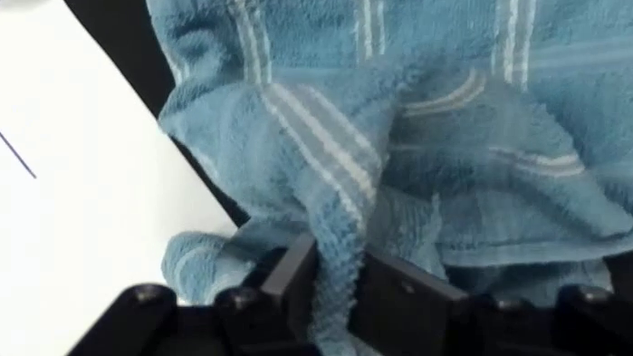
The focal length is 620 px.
[request] What distance is the blue towel located at (448, 110) from the camera at? Roughly is fine. Spell it out.
[reply] nine inches
[request] What distance is the surface at (607, 302) from the camera at? Roughly is fine. Spell it out.
[reply] five inches
[request] What distance is the surface at (545, 231) from the camera at? Roughly is fine. Spell it out.
[reply] ten inches
[request] What distance is the surface at (123, 51) from the camera at? Roughly is fine. Spell it out.
[reply] thirteen inches
[request] What distance is the surface at (61, 306) from the camera at? Roughly is fine. Spell it out.
[reply] sixteen inches
[request] What distance is the surface at (263, 336) from the camera at? Roughly is fine. Spell it out.
[reply] four inches
